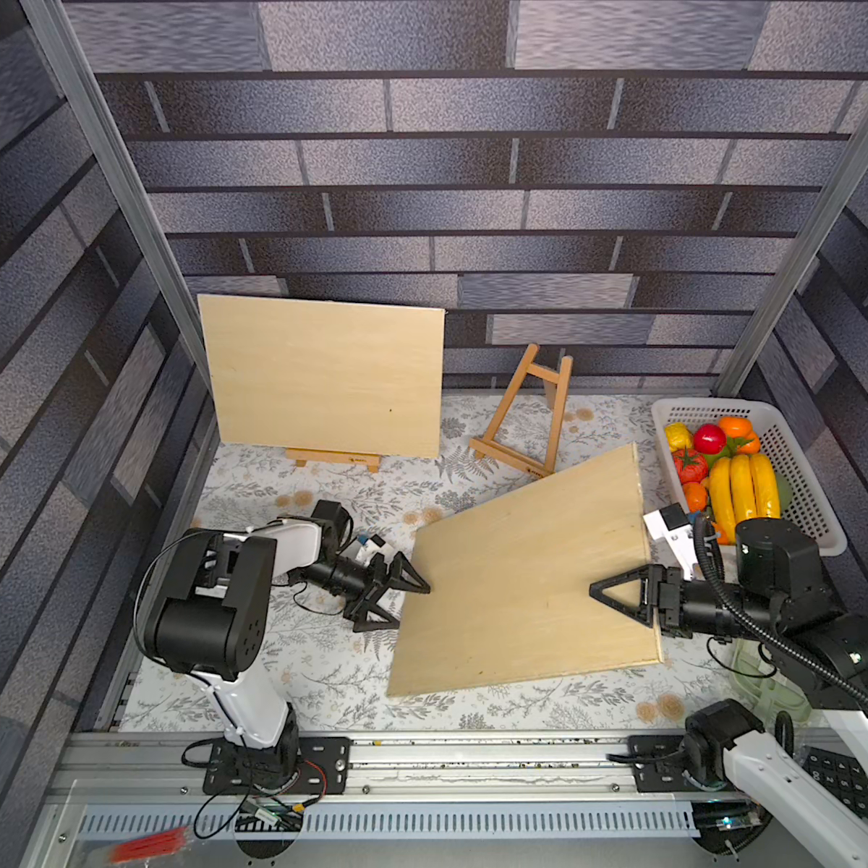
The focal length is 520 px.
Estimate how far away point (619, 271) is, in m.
1.045
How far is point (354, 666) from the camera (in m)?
0.847
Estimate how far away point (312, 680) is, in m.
0.837
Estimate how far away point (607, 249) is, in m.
1.009
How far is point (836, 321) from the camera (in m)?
0.916
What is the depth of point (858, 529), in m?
0.865
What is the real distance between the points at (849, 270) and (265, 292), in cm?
106.7
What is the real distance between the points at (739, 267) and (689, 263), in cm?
10.0
